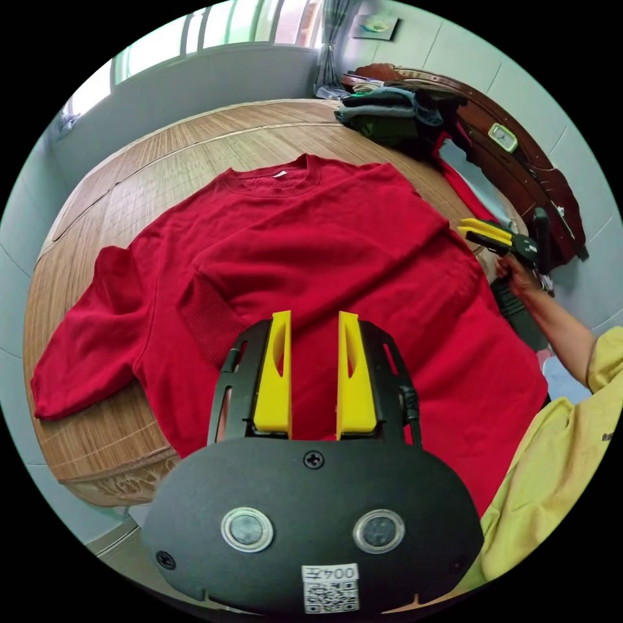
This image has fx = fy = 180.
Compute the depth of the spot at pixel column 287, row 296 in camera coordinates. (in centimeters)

approximately 23.0cm

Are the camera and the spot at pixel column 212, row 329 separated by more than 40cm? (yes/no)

no

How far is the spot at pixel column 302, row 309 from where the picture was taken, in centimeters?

approximately 22.6cm

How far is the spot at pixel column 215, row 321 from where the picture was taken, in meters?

approximately 0.200m

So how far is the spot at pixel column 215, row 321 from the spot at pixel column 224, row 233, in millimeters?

approximately 150mm

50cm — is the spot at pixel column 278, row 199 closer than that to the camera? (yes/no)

yes

